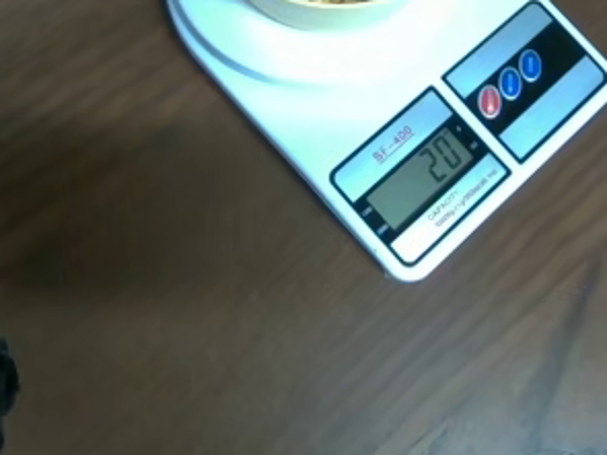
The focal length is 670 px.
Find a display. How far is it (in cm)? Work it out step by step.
Position in the image: (435, 165)
Edges: (380, 212), (460, 141)
Size in pixels = √((460 - 380)² + (212 - 141)²) = 107 px
Physical size ≈ 5.0 cm
Distance from the camera = focal length × physical size / size in pixels = 670 × 5.0 / 107 = 31.3 cm
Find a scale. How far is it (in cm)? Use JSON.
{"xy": [416, 110], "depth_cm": 31.1}
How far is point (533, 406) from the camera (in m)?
0.29
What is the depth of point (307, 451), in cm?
27.7
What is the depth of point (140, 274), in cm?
30.0
